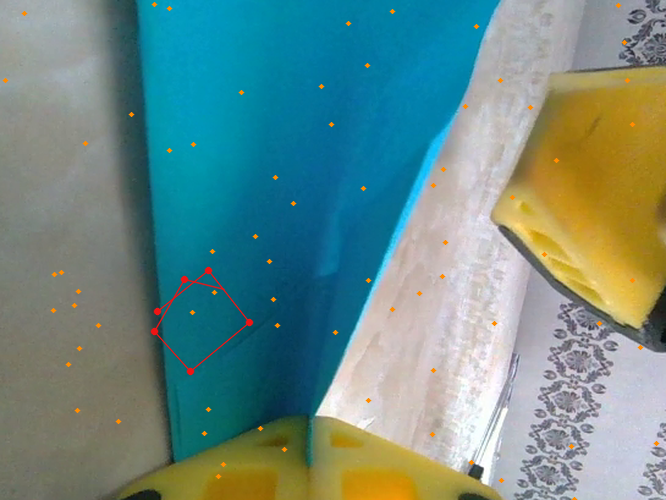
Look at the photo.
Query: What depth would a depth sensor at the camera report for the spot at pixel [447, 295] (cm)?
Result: 21.1
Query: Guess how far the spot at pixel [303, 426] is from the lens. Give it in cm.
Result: 8.4
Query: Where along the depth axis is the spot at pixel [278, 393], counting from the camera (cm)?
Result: 8.5
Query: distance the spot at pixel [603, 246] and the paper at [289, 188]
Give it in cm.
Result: 6.1
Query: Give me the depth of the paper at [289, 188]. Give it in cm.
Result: 7.5
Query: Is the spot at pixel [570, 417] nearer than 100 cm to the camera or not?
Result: yes
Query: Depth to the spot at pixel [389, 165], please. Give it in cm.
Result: 8.4
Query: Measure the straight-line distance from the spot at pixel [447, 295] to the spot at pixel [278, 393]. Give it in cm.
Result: 13.9
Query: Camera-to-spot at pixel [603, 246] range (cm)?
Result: 9.3
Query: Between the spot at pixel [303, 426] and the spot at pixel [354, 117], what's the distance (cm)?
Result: 5.3
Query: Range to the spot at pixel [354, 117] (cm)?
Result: 7.9
